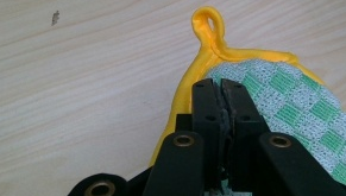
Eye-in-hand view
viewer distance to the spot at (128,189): 63 millimetres
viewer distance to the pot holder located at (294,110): 117 millimetres
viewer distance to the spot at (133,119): 201 millimetres
